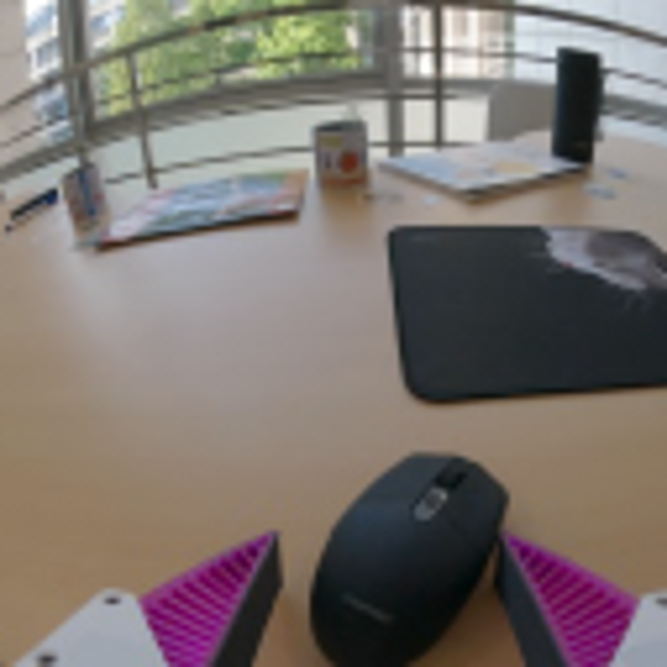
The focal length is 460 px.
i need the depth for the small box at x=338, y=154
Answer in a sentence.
The z-distance from the camera to the small box at x=338, y=154 is 55.0 centimeters.

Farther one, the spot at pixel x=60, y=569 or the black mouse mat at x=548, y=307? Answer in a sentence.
Comparing the spot at pixel x=60, y=569 with the black mouse mat at x=548, y=307, the object at greater depth is the black mouse mat at x=548, y=307.

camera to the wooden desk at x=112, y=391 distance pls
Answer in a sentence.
The wooden desk at x=112, y=391 lies at roughly 30.7 centimeters from the camera.

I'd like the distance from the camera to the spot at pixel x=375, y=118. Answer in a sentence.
Seen from the camera, the spot at pixel x=375, y=118 lies at a depth of 177.1 centimeters.

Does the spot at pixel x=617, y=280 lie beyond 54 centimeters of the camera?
nope

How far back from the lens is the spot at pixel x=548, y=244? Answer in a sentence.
The distance from the camera to the spot at pixel x=548, y=244 is 41.5 centimeters.

